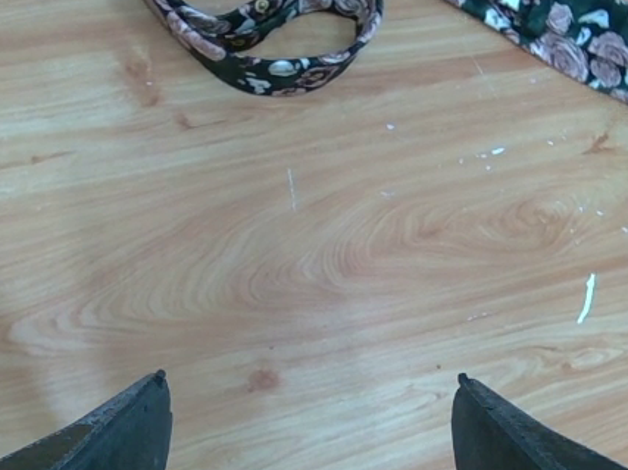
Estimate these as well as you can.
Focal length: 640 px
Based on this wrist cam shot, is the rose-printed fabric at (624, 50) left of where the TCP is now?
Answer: no
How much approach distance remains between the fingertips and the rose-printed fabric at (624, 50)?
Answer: about 313mm
